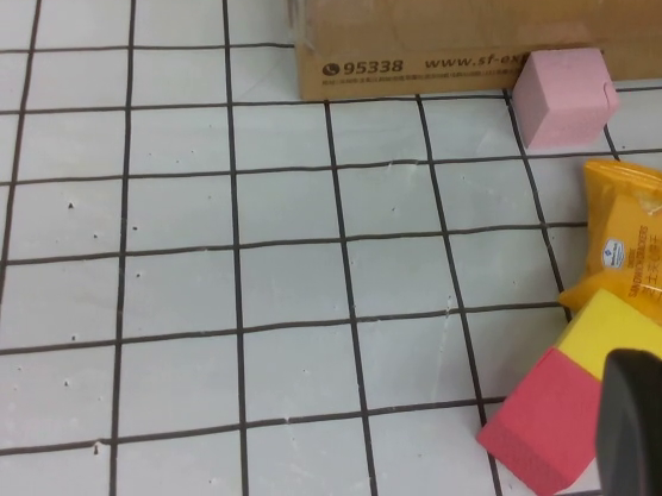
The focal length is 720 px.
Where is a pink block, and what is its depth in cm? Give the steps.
Position in the image: (564, 94)
Edges: (513, 101), (615, 94)
Size in pixels = √((615 − 513)² + (101 − 94)²) = 102 px
Actual size ≈ 5.4 cm
Depth = focal length × actual size ÷ size in pixels = 720 × 5.4 ÷ 102 = 38.1 cm
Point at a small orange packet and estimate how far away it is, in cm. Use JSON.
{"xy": [655, 221], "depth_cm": 33.3}
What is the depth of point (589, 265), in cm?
32.8
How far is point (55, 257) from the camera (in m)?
0.326
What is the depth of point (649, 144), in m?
0.397
